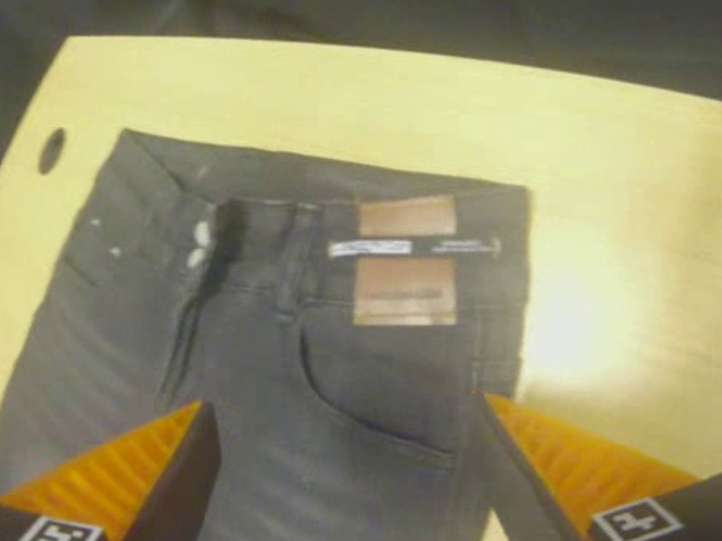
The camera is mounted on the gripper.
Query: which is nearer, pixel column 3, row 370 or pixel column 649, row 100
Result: Pixel column 649, row 100.
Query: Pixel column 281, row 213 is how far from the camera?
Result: 9.8 inches.
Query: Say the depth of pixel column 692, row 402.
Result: 6.4 inches.
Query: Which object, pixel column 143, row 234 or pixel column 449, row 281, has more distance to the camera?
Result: Pixel column 143, row 234.
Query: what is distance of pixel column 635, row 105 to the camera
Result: 7.5 inches.
